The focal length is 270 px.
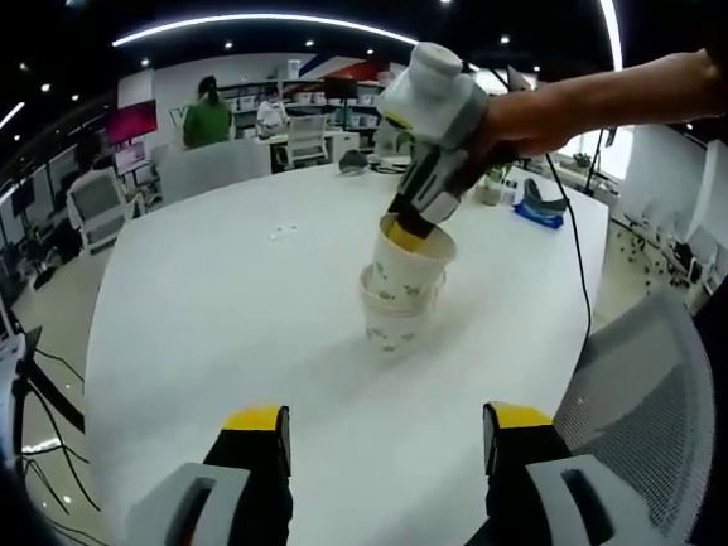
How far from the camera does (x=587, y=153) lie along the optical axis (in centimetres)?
311.7

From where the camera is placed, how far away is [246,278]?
0.433 m

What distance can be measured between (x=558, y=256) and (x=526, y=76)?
5633 mm

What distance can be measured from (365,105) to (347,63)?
1.159m

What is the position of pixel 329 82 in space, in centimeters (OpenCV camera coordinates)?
(-54.3, -270.3, 305.7)

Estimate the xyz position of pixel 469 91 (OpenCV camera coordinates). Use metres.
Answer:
(0.079, -0.143, 0.160)

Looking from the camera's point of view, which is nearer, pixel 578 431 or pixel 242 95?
pixel 578 431

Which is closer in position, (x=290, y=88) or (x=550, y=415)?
(x=550, y=415)

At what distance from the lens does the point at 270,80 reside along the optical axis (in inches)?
139.90

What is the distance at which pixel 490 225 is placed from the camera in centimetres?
64.8

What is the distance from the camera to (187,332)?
323 millimetres

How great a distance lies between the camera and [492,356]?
0.989ft

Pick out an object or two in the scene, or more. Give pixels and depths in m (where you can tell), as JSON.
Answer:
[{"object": "grey mesh chair", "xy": [644, 410]}, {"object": "paper cups", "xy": [401, 290], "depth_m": 0.247}, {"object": "round white table", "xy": [227, 308], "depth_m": 0.370}]

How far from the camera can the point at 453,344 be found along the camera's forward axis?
0.321 metres

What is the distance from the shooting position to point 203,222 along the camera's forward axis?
643mm

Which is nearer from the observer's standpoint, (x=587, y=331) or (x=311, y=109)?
(x=587, y=331)

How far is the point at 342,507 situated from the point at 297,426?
3.72 inches

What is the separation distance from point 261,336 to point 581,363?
0.481 meters
